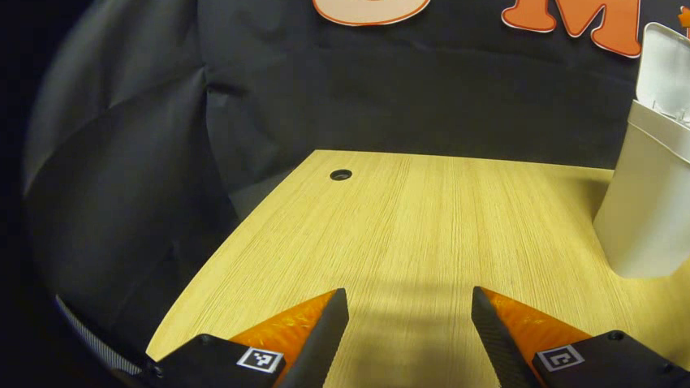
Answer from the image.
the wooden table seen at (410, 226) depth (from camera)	16.1 inches
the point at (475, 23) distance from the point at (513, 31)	3.2 inches
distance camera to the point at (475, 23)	14.4 inches
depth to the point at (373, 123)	23.6 inches
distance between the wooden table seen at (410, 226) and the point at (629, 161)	15.8 inches
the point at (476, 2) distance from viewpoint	12.9 inches
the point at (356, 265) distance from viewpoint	14.1 inches
